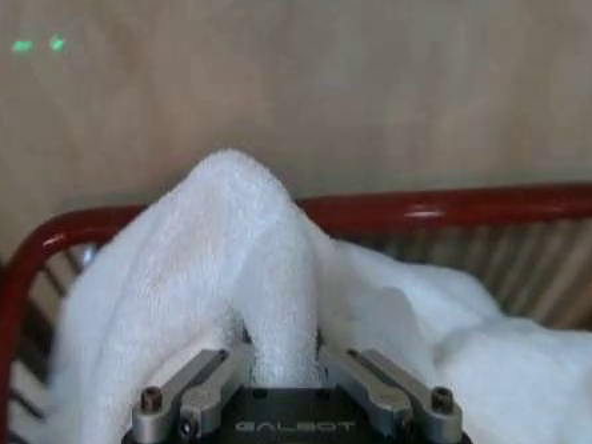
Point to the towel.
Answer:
[228,258]

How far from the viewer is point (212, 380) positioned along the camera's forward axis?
0.453 feet

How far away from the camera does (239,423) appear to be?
0.129m

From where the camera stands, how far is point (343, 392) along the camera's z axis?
147 mm

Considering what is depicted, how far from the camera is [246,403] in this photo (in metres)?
0.139

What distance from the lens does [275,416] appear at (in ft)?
0.436
